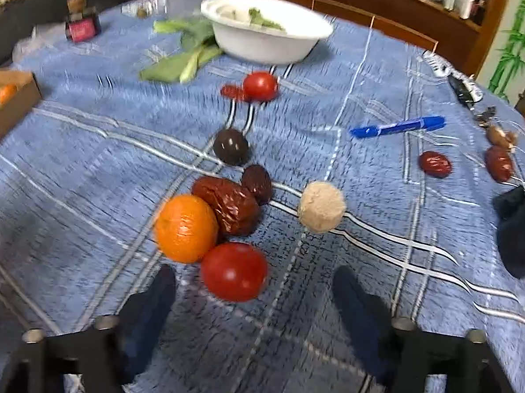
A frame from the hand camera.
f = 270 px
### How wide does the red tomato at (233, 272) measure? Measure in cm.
3.2 cm

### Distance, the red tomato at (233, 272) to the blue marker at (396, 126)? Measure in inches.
7.9 in

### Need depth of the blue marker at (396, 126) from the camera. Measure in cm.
22.0 cm

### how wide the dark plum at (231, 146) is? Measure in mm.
25 mm

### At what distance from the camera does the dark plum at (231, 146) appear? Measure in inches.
7.0 in

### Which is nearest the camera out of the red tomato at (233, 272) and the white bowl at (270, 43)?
The red tomato

